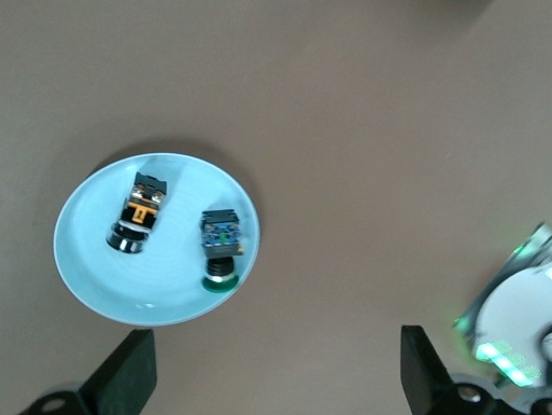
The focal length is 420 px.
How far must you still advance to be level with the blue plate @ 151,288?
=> 262 mm
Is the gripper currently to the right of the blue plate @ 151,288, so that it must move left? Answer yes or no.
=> yes
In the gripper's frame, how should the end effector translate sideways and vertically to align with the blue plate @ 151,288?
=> left by 152 mm, then down by 76 mm
